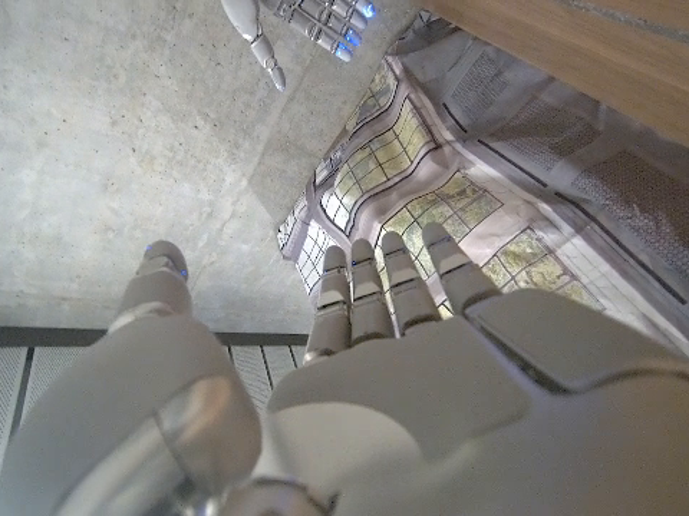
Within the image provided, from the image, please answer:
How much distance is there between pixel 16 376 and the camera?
3.362 ft

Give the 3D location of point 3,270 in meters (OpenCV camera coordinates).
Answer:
(-1.122, 0.037, 0.952)

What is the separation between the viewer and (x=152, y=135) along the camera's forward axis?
2.925ft

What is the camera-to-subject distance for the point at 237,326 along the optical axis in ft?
5.498

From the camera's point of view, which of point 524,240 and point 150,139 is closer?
point 524,240

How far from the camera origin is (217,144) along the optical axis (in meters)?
0.990

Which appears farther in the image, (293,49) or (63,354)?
(63,354)

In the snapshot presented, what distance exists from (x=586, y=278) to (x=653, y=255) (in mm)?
78

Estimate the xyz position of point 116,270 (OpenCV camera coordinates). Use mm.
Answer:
(-864, 43, 1136)

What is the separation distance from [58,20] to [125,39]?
12.7cm

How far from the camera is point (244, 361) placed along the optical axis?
161.6 centimetres

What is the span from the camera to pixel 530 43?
0.609 meters

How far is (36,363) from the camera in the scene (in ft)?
3.548

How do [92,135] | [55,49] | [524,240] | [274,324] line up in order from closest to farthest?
[524,240], [55,49], [92,135], [274,324]

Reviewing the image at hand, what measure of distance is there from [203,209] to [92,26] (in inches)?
21.43

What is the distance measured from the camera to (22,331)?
1110 mm

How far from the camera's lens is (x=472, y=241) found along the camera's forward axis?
0.644 meters

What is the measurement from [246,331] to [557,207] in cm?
155.7

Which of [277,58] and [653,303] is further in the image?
[277,58]

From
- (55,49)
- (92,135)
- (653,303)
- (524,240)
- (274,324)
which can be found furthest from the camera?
(274,324)

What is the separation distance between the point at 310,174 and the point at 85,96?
0.695 meters

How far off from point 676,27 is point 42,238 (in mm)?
1422

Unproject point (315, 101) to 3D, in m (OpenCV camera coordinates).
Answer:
(-0.100, -0.466, 1.039)
